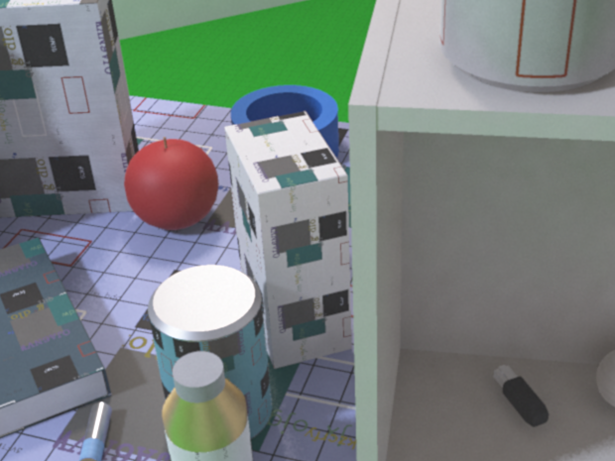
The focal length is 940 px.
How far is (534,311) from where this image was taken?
0.663 metres

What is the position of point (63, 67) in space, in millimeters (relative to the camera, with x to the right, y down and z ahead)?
(-206, -138, 799)

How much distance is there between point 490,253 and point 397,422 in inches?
5.24

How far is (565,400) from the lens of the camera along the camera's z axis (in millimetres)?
656

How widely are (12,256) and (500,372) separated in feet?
1.355

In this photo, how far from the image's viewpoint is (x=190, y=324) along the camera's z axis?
591mm

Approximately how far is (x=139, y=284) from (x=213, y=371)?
261 millimetres

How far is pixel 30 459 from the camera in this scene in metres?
0.652

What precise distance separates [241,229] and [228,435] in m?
0.196

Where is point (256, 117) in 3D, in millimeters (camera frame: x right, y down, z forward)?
(-52, -116, 965)

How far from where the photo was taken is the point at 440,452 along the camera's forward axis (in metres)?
0.624

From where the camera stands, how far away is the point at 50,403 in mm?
676

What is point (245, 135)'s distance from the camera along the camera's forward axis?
0.677 m

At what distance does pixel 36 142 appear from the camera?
2.761 feet

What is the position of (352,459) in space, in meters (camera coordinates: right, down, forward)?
(0.031, 0.155, 0.638)

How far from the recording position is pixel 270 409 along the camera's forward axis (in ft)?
2.181
